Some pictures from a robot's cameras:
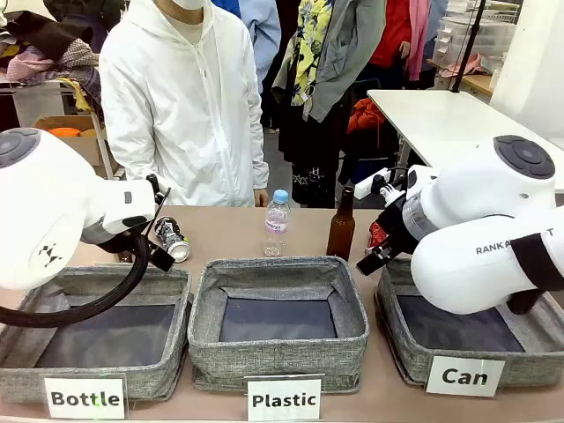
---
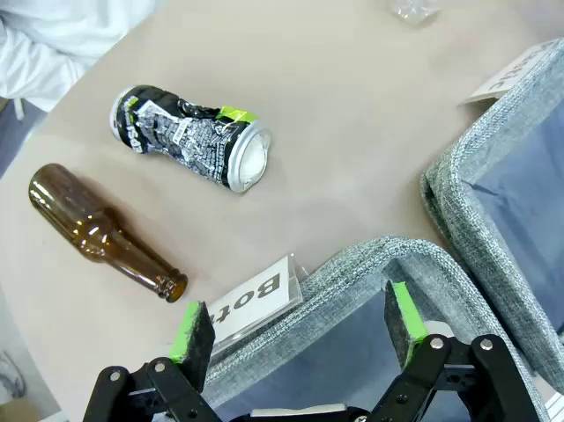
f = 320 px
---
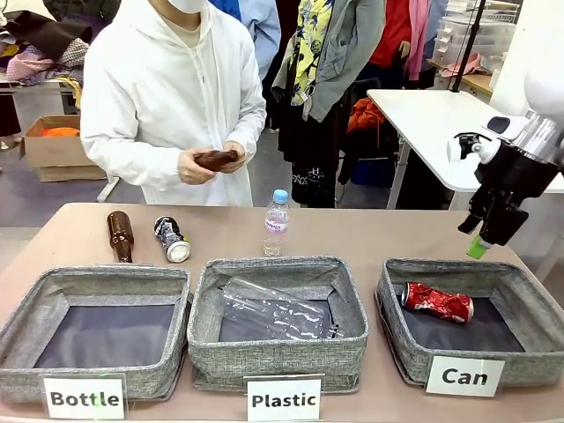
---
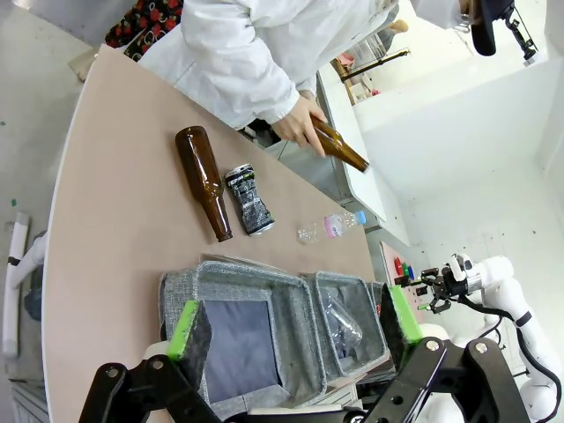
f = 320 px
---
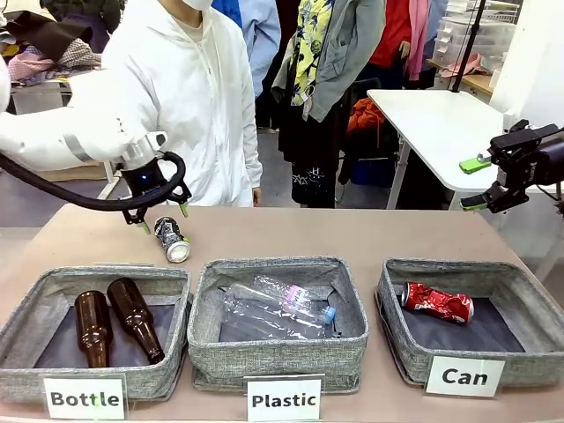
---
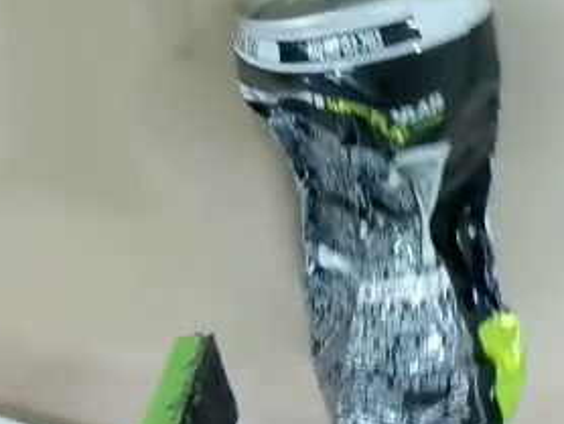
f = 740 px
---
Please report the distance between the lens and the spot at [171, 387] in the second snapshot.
82 mm
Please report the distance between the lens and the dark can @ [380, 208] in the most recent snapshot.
156 mm
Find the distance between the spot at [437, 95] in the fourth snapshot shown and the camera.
2144 mm
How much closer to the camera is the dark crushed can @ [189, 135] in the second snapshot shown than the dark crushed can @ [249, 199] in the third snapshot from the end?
367 mm
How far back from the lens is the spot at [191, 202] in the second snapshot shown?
267 mm
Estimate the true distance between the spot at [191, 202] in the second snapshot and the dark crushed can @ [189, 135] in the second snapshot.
64 mm
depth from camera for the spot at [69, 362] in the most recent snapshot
232 mm
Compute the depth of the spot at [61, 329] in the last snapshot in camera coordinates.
225 mm
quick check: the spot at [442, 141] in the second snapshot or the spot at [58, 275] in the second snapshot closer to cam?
the spot at [442, 141] in the second snapshot
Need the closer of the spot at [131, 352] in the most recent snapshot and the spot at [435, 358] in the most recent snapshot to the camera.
the spot at [435, 358] in the most recent snapshot
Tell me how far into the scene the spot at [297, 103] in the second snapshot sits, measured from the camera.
262 mm
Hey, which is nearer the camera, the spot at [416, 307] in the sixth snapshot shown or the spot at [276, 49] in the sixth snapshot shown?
the spot at [276, 49] in the sixth snapshot shown
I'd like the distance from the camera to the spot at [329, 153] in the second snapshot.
253 mm
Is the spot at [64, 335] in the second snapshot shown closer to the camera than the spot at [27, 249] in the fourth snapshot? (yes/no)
yes
